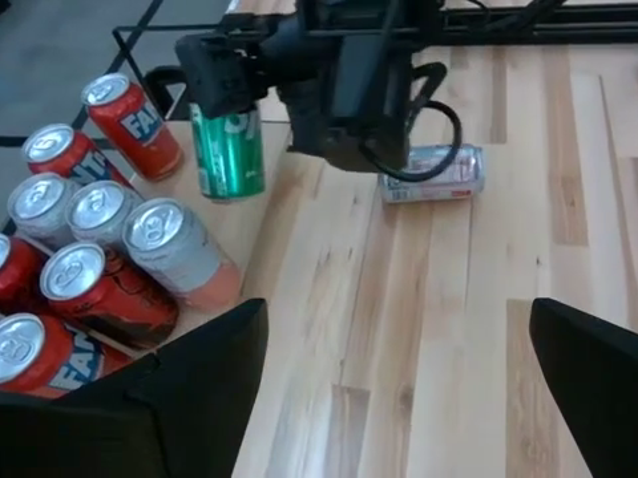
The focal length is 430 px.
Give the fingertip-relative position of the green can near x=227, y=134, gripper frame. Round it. Left: 11 cm, up: 2 cm, forward: 23 cm
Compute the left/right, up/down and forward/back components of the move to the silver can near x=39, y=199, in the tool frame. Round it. Left: 31 cm, down: 4 cm, forward: 29 cm
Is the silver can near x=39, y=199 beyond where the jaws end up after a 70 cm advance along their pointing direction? No
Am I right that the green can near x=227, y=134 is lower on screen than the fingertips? No
